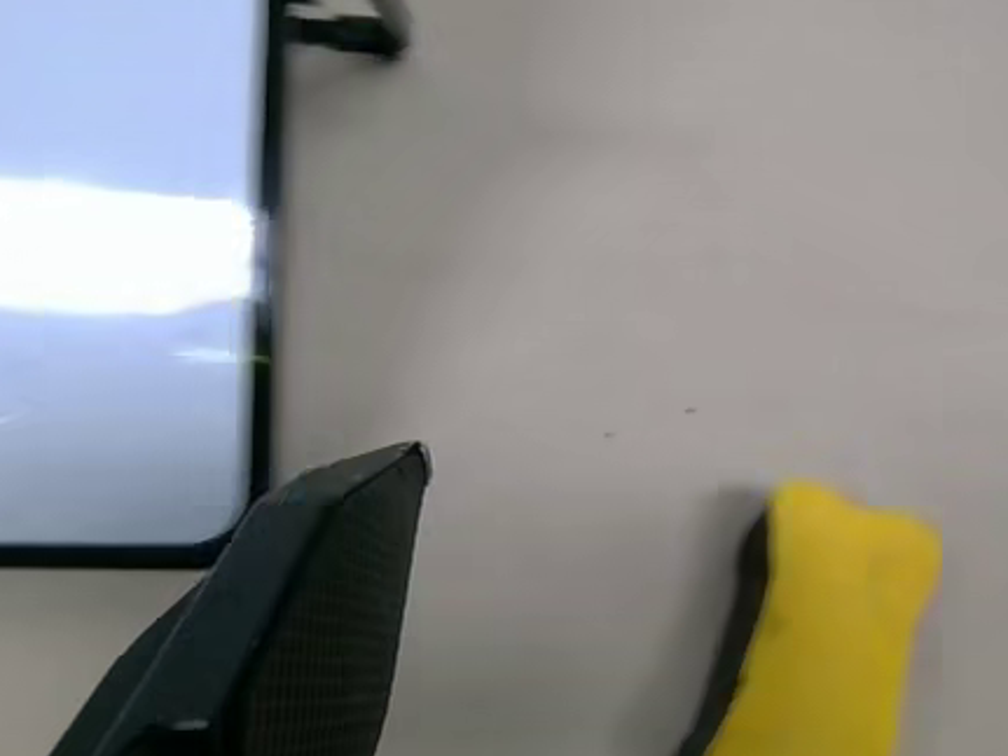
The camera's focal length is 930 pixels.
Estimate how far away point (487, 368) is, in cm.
23.4
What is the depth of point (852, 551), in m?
0.195
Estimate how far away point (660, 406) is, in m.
0.237
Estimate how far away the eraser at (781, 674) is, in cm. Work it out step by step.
Actual span ≈ 4.0 cm
Edge pixels: (716, 654), (899, 712)
Span in pixels = √((899 − 716)² + (712 − 654)²) = 192 px
Depth = focal length × actual span ÷ span in pixels = 930 × 4.0 ÷ 192 = 19.4 cm
